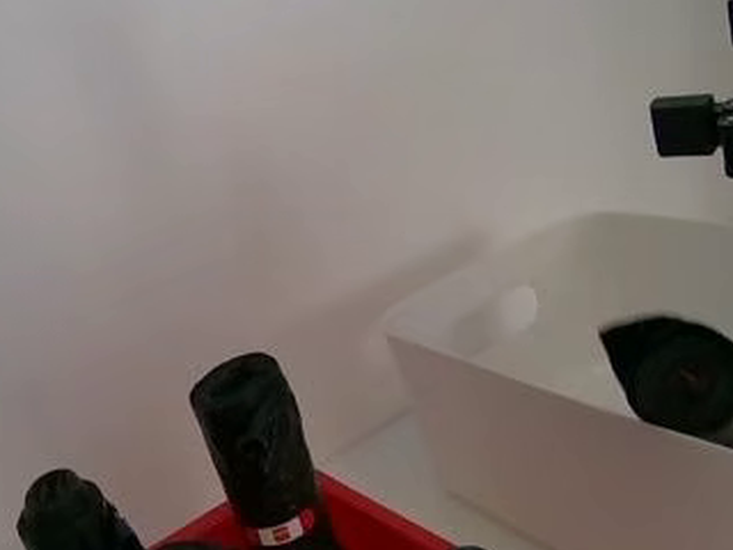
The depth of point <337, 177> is sixty centimetres.
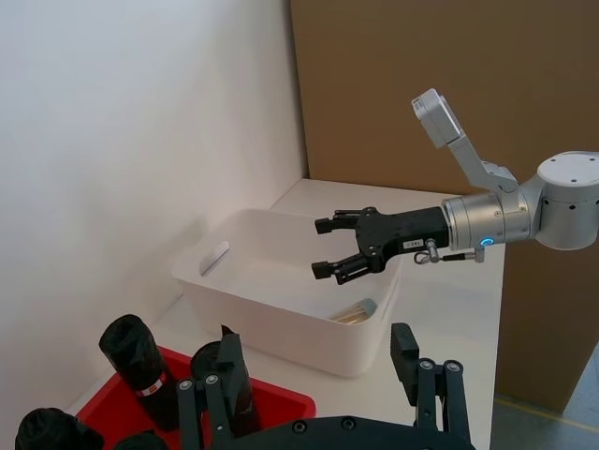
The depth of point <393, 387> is forty-five centimetres.
